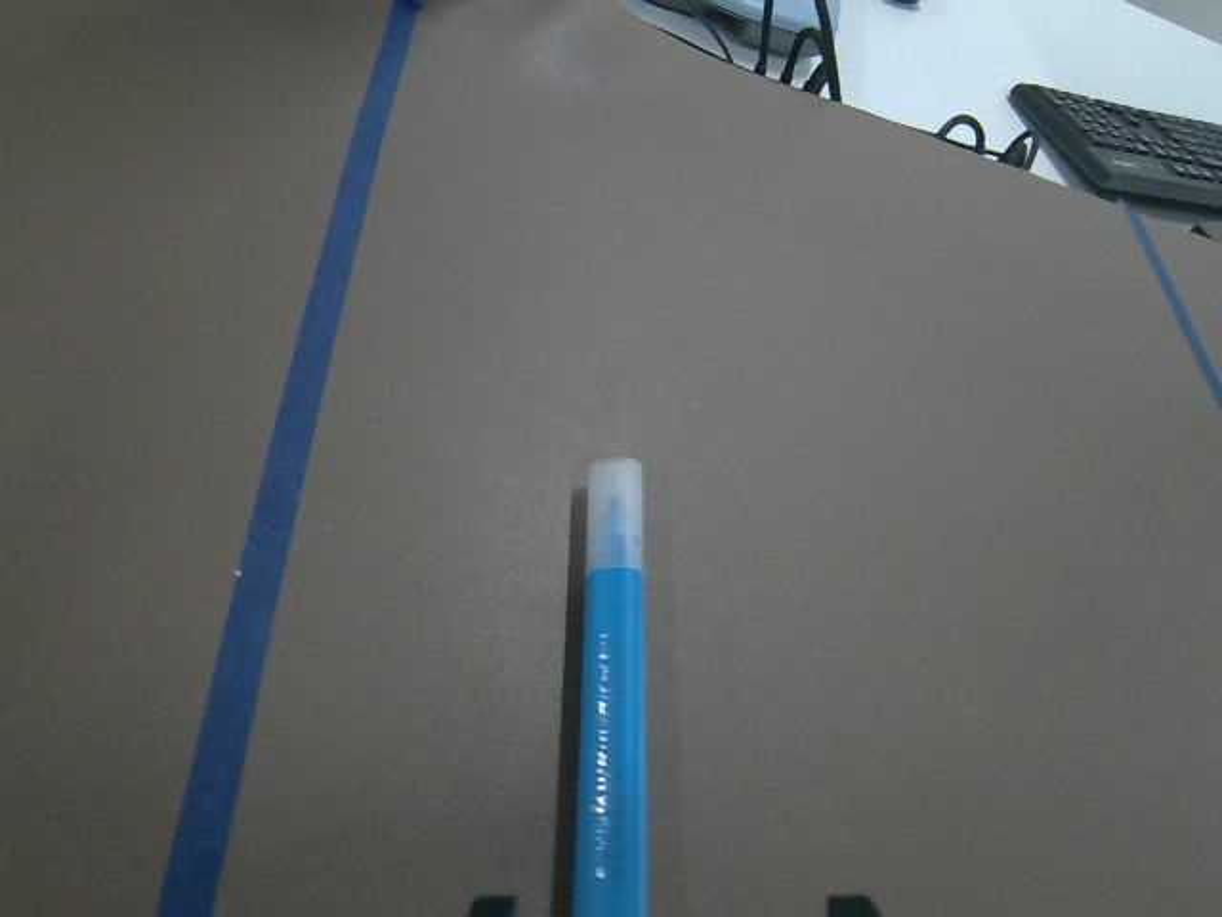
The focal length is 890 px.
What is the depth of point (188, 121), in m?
0.28
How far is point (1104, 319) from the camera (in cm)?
41.9
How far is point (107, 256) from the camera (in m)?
0.24
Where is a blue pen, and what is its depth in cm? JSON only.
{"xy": [613, 768], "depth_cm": 20.1}
